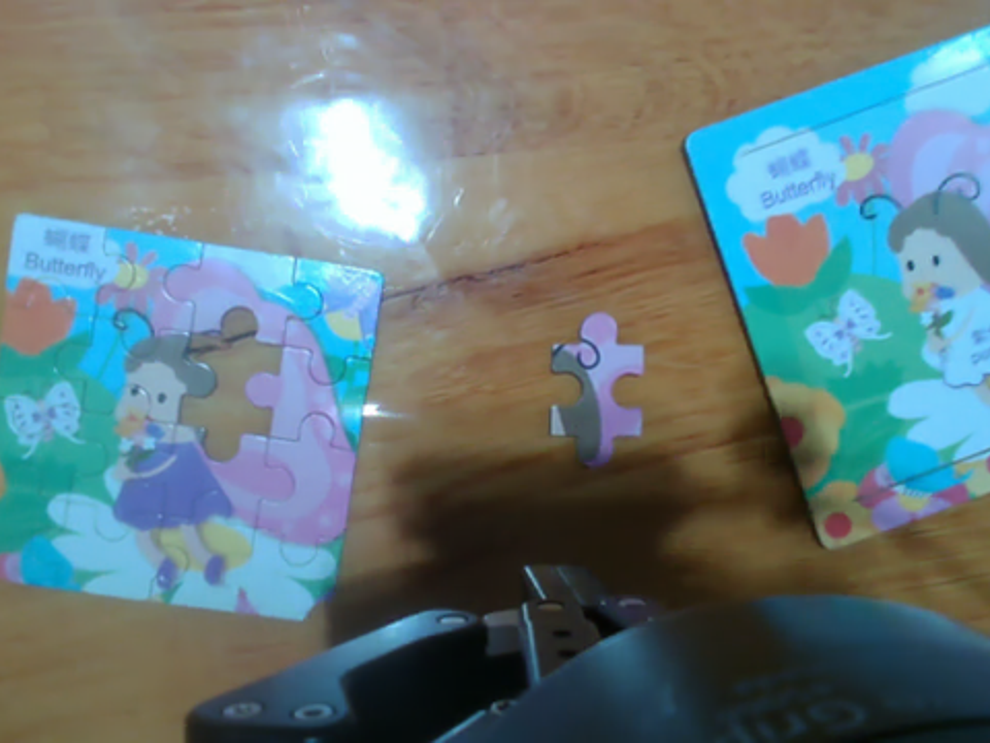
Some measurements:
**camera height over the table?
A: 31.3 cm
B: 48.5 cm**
A: 31.3 cm

